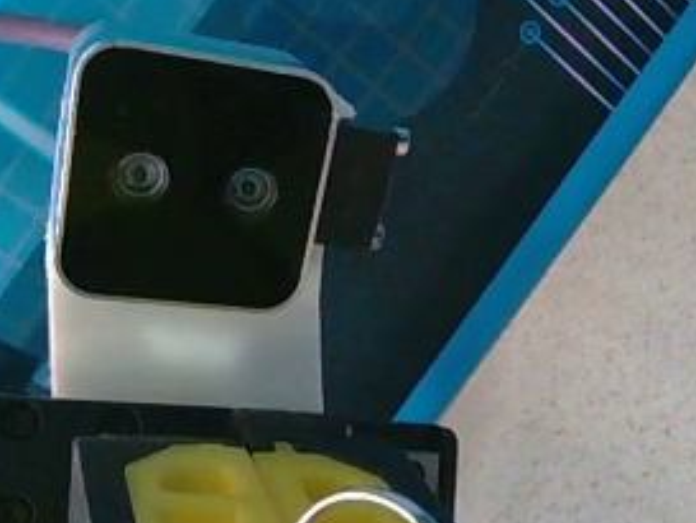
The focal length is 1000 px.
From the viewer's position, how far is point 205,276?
171mm

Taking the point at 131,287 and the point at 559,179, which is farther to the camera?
the point at 559,179

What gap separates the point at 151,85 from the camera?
0.527 ft

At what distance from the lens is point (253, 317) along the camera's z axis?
180 mm

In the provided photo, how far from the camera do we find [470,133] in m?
0.792

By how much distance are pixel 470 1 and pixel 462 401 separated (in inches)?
12.01

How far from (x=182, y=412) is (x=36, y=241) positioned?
57.0 centimetres

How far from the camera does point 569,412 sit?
0.606 metres

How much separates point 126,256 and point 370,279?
2.039 feet

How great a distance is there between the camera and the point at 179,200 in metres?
0.166

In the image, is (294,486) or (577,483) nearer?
(294,486)

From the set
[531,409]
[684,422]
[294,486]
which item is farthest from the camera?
[531,409]

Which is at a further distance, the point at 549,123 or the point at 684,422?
the point at 549,123

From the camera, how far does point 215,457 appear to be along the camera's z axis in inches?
5.64

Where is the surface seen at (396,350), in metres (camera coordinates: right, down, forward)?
(0.039, 0.072, 0.800)

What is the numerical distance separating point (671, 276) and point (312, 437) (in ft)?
1.610

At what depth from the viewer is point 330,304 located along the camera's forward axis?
77.8 cm

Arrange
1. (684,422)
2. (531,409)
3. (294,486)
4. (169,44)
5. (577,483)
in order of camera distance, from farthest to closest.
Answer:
1. (531,409)
2. (577,483)
3. (684,422)
4. (169,44)
5. (294,486)

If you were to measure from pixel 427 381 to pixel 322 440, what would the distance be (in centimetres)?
64.6

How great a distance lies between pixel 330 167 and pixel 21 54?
57.0 cm

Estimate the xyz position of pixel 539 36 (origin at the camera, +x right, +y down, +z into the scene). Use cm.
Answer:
(15.0, -17.5, 79.6)

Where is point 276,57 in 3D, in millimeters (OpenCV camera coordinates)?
(-12, -34, 170)

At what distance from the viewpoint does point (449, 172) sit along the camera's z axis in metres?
0.791
